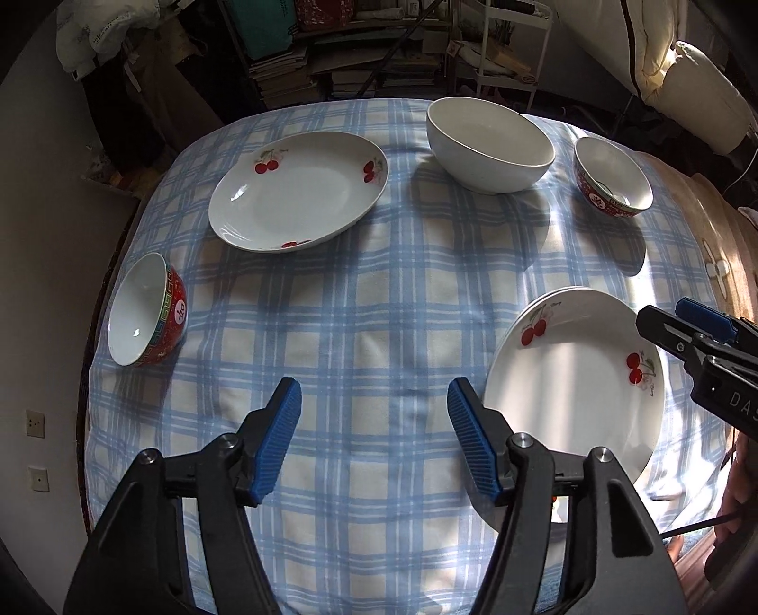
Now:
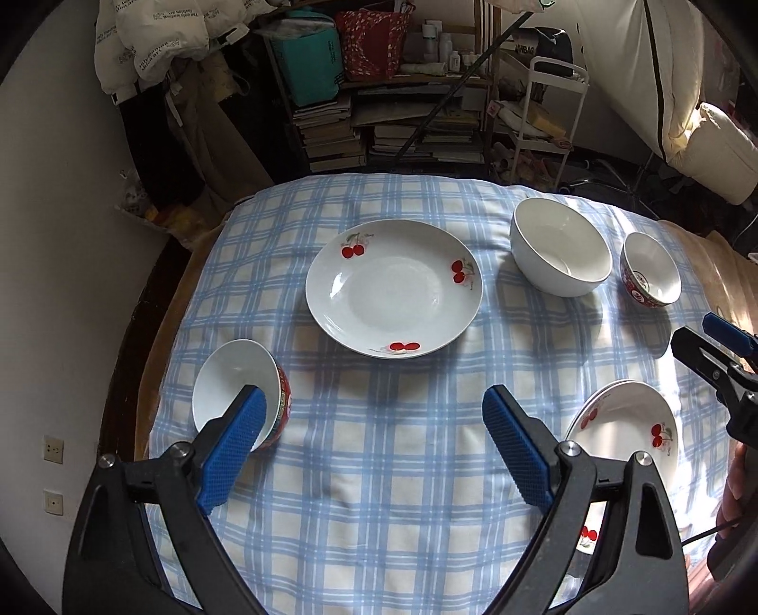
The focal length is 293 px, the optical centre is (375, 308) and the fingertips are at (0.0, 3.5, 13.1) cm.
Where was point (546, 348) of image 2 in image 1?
[473, 246]
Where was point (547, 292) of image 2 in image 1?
[476, 188]
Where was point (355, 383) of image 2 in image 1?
[247, 287]
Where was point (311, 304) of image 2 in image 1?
[212, 215]
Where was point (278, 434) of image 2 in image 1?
[171, 346]
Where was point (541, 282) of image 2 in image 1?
[466, 176]
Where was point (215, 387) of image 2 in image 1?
[133, 311]
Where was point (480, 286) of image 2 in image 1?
[387, 181]
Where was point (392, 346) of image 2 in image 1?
[285, 244]
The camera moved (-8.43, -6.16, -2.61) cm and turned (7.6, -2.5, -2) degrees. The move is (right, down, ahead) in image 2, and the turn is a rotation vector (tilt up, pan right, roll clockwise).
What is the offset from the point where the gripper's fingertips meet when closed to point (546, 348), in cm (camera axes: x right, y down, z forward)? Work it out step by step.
In image 1: (473, 246)
Lens distortion: too large to triangulate
Depth ≈ 27.4 cm
Right of the camera ≈ 18.4 cm
Down from the camera ≈ 4.3 cm
Offset = (right, down, depth) - fingertips = (18.4, 4.3, 27.4) - (0.0, 3.5, 13.1) = (18.4, 0.8, 14.3) cm
Would closing now pinch that exact spot? no
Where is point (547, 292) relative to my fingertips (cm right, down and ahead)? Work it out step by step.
In image 1: (476, 188)
Lens distortion: too large to triangulate
Depth ≈ 28.6 cm
Right of the camera ≈ 19.3 cm
Down from the camera ≈ -1.8 cm
Offset = (right, down, depth) - fingertips = (19.3, -1.8, 28.6) - (0.0, 3.5, 13.1) = (19.3, -5.3, 15.5) cm
Would closing now pinch that exact spot? no
